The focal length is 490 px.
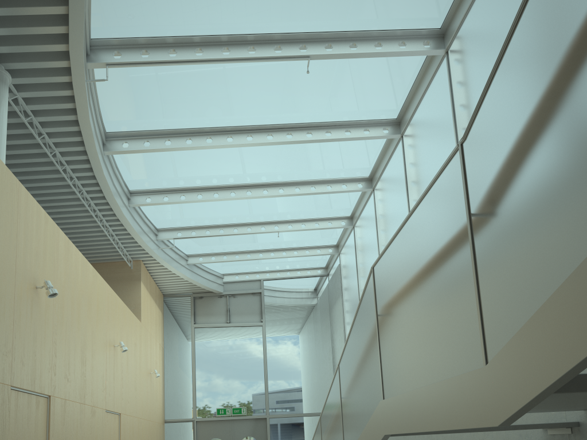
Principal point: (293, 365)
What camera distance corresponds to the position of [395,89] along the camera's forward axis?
676cm

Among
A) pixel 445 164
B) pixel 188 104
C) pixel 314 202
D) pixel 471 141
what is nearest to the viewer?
pixel 471 141

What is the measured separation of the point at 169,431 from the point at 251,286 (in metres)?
4.65

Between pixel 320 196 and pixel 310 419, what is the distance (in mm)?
6174

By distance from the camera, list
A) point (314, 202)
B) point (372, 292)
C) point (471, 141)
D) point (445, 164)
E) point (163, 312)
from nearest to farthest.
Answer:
point (471, 141) < point (445, 164) < point (372, 292) < point (314, 202) < point (163, 312)

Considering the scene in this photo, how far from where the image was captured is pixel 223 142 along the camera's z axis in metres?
7.23

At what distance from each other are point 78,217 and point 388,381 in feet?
23.8

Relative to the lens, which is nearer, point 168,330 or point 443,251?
point 443,251

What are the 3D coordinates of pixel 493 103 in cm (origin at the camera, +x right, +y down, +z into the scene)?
(77, -100, 187)

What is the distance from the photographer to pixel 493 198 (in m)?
1.89

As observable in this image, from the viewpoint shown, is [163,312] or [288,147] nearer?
[288,147]

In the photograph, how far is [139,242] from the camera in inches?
379

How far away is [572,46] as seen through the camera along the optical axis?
142 cm

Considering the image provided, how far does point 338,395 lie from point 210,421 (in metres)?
8.70

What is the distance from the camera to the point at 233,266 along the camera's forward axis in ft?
43.6

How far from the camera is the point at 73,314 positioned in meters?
6.29

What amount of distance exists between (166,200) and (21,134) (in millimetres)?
3227

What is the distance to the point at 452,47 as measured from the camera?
5.72 metres

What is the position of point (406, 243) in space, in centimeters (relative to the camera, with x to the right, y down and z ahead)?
(67, -73, 289)

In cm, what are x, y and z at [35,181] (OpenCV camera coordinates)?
(-379, -272, 717)

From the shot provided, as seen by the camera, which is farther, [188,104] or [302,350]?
[302,350]

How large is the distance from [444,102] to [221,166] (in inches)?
150

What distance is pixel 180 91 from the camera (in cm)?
631
